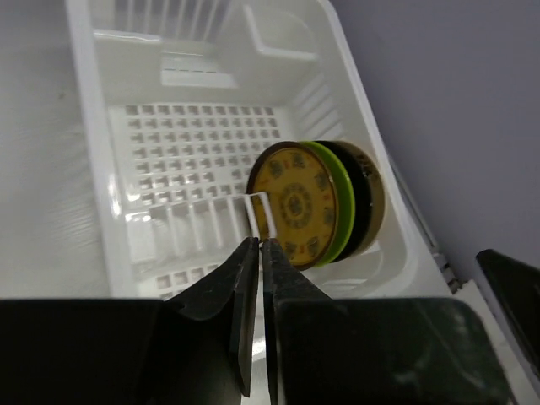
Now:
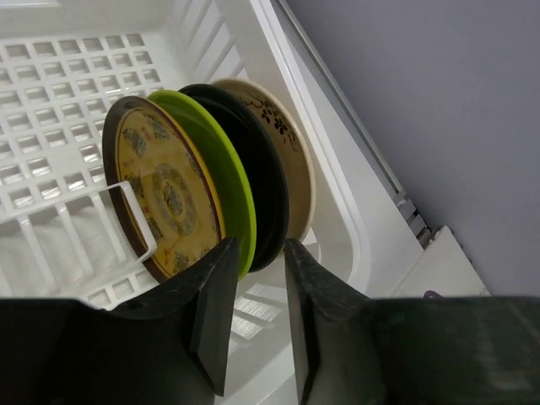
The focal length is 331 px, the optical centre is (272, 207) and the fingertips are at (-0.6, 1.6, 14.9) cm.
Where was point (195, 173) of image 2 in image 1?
[319, 188]
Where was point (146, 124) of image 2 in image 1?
[289, 158]
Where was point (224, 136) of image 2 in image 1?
[343, 168]
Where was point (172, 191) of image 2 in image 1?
[296, 200]
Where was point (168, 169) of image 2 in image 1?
[297, 186]
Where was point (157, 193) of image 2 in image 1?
[282, 202]
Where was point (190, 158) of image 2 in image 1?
[318, 179]
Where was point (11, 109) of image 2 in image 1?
[198, 141]
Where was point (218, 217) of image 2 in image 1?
[336, 214]
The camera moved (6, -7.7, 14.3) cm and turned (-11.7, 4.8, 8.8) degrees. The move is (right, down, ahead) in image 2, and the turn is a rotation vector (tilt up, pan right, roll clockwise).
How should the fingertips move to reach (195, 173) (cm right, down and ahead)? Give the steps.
Same point in image 1: (319, 188)
Lens distortion: small
Without the rotation = (319, 188) rotated by (11.7, -4.8, -8.8) degrees = (283, 114)
Parallax in x = 283 − 195 = 88 px
Pixels from centre = 283 − 272 = 11 px
Depth = (focal length × move right − pixels from centre × move ahead) / parallax = (331 × 6 − 11 × 14.3) / 88 = (1986 − 157.3) / 88 = 1828.7 / 88 = 20.8 cm
Right of the camera = (x − centre x) × depth / focal length = (195 − 272) × 20.8 / 331 = -4.8 cm
Down from the camera = (y − centre y) × depth / focal length = (173 − 207) × 20.8 / 331 = -2.1 cm
From the fingertips = (right, down, depth) − fingertips = (-4.8, -2.1, 20.8) − (-0.6, 1.6, 14.9) = (-4.2, -3.7, 5.9) cm
Between the fingers? no
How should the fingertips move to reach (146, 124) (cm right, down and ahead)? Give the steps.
Same point in image 1: (289, 158)
Lens distortion: small
Without the rotation = (289, 158) rotated by (11.7, -4.8, -8.8) degrees = (248, 86)
Parallax in x = 248 − 146 = 102 px
Pixels from centre = 248 − 272 = -24 px
Depth = (focal length × move right − pixels from centre × move ahead) / parallax = (331 × 6 − (-24) × 14.3) / 102 = (1986 − (-343.2)) / 102 = 2329.2 / 102 = 22.8 cm
Right of the camera = (x − centre x) × depth / focal length = (146 − 272) × 22.8 / 331 = -8.7 cm
Down from the camera = (y − centre y) × depth / focal length = (124 − 207) × 22.8 / 331 = -5.7 cm
From the fingertips = (right, down, depth) − fingertips = (-8.7, -5.7, 22.8) − (-0.6, 1.6, 14.9) = (-8.1, -7.3, 7.9) cm
Between the fingers? no
